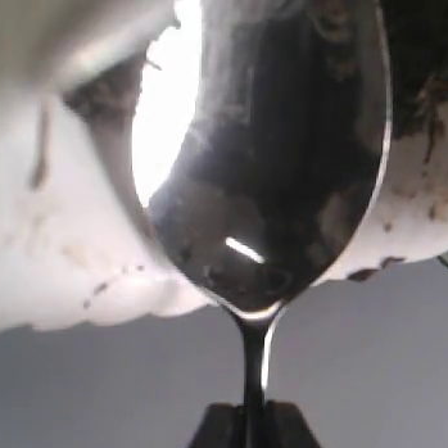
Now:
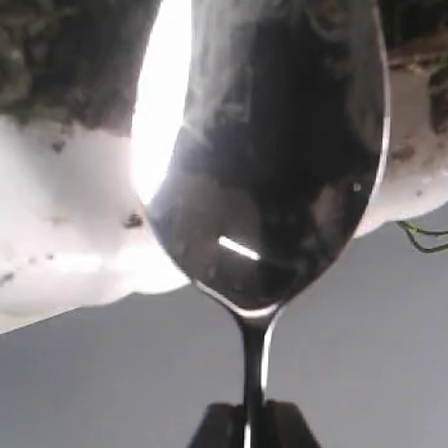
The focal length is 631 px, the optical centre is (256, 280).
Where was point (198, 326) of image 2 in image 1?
[200, 326]
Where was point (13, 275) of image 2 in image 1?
[107, 285]
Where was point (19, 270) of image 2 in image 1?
[113, 280]
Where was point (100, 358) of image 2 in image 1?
[101, 353]
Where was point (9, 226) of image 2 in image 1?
[109, 236]
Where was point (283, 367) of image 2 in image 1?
[283, 372]
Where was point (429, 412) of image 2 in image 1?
[428, 424]
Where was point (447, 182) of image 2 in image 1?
out of view
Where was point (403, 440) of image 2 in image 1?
out of view
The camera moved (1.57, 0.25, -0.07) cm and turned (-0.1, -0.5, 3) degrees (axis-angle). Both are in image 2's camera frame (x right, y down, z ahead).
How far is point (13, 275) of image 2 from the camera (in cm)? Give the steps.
Same point in image 1: (107, 285)
Lens distortion: small
Without the rotation = (107, 285) rotated by (0.1, 0.5, -3) degrees = (113, 292)
Shift in x = 113 - 13 = 100 px
Pixels from centre = 113 - 256 = -143 px
Depth = (focal length * move right - pixels from centre * move ahead) / shift = (631 * 1.57 - (-143) * (-0.07)) / 100 = (990.67 - 10.01) / 100 = 980.66 / 100 = 9.8 cm
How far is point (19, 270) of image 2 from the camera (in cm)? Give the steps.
Same point in image 1: (113, 280)
Lens distortion: small
Without the rotation = (113, 280) rotated by (0.1, 0.5, -3) degrees = (119, 286)
Shift in x = 119 - 19 = 100 px
Pixels from centre = 119 - 256 = -137 px
Depth = (focal length * move right - pixels from centre * move ahead) / shift = (631 * 1.57 - (-137) * (-0.07)) / 100 = (990.67 - 9.59) / 100 = 981.08 / 100 = 9.8 cm
